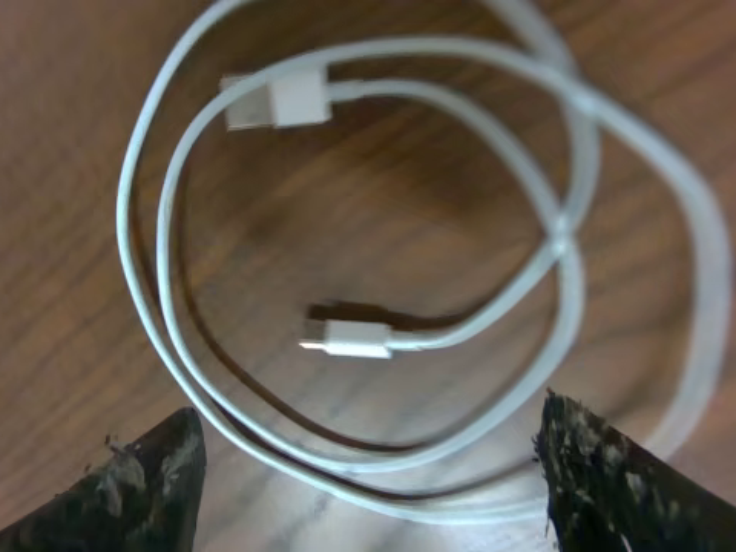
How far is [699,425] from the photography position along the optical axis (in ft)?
0.478

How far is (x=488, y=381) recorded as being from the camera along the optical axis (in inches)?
5.71

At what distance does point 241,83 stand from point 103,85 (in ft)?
0.124

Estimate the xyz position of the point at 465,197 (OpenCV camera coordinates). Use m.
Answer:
(0.026, -0.021, 0.134)

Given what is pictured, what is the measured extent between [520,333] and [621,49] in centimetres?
7.7

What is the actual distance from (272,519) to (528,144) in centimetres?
13.6

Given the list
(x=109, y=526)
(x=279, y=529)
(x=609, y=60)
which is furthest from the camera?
(x=279, y=529)

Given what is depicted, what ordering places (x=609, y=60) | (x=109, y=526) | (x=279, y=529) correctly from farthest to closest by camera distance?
(x=279, y=529), (x=609, y=60), (x=109, y=526)

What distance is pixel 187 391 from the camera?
14.8 centimetres

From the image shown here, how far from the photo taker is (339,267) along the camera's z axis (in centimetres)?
13.9

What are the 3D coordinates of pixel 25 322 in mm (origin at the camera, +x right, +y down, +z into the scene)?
(-103, 14, 147)

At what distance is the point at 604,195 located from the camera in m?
0.132

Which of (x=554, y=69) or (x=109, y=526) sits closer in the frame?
(x=109, y=526)

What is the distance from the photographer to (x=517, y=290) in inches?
5.46

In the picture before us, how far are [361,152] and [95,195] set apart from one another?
0.248 feet

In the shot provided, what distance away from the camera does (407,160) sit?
5.20 inches

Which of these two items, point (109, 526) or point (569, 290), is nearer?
point (109, 526)

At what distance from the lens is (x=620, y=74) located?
4.94 inches

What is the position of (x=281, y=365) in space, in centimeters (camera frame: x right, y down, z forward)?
(-2.6, 2.6, 14.7)

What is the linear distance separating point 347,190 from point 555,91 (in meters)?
0.059

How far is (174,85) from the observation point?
0.427ft

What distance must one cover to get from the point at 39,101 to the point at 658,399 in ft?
0.632

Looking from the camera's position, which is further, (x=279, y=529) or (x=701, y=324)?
(x=279, y=529)
